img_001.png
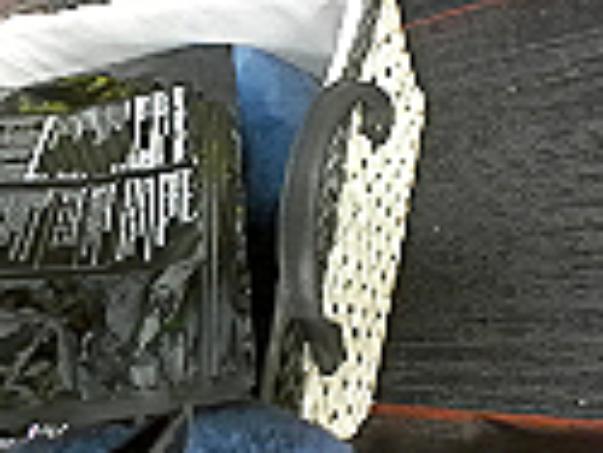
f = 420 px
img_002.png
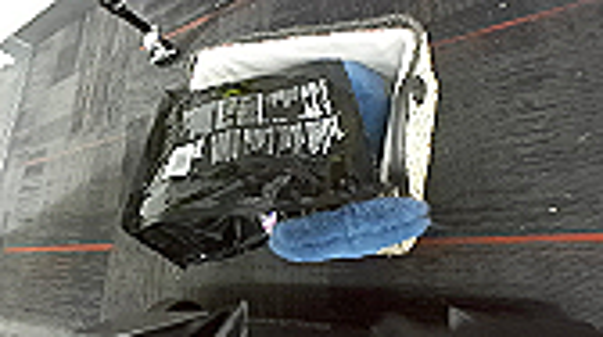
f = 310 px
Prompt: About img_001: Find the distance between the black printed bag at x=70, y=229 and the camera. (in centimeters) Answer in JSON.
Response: {"value_cm": 20.3}

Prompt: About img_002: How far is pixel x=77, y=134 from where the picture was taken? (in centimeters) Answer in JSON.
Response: {"value_cm": 106.1}

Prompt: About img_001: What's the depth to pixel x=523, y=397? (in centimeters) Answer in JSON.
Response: {"value_cm": 30.2}

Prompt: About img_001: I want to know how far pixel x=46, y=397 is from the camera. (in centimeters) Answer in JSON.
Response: {"value_cm": 15.0}

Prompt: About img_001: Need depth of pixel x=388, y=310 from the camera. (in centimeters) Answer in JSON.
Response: {"value_cm": 34.5}

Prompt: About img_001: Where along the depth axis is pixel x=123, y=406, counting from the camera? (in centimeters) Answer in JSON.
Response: {"value_cm": 14.9}

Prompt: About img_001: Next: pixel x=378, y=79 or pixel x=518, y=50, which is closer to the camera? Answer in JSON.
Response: {"value": "pixel x=378, y=79"}

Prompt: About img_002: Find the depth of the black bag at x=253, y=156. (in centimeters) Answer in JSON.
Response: {"value_cm": 35.8}

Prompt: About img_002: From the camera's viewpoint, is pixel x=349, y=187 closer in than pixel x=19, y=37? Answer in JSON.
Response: {"value": true}

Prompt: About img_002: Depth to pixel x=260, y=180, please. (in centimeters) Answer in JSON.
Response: {"value_cm": 33.4}

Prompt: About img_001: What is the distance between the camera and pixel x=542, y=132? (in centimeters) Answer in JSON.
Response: {"value_cm": 33.3}

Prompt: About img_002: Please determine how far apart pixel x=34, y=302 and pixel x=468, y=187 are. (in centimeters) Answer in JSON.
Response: {"value_cm": 121.1}

